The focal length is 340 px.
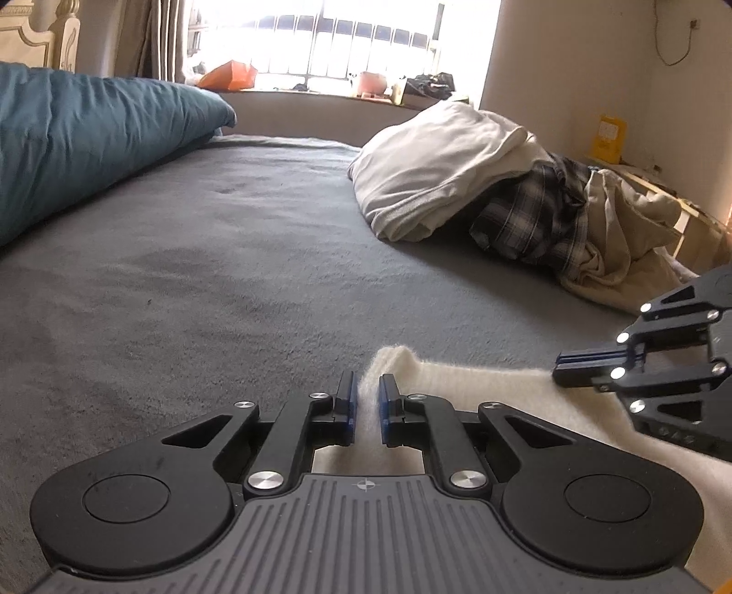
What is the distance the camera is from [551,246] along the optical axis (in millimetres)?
355

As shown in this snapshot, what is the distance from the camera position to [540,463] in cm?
6.1

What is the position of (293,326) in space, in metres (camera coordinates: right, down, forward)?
(-0.051, 0.018, 0.235)

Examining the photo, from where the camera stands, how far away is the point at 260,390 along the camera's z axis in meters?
0.18

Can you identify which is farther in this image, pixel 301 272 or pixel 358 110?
pixel 358 110

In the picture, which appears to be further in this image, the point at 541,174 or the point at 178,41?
the point at 178,41

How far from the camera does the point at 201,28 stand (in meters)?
1.50

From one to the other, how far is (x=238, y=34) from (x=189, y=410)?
2.43 meters

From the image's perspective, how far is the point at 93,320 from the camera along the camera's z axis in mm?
197

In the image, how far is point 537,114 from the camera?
146.5 cm

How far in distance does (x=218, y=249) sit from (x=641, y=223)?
1.580 ft

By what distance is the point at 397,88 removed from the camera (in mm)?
1583

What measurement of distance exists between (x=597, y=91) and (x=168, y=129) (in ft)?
6.95

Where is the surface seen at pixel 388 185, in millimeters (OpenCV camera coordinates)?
(27, -143, 407)

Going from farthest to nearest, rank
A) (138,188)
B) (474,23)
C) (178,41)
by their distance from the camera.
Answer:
(474,23) → (178,41) → (138,188)

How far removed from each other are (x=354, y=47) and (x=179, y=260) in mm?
2233

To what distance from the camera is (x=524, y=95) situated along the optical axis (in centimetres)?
141.3

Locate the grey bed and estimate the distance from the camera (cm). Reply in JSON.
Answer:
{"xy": [237, 256], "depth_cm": 30.3}
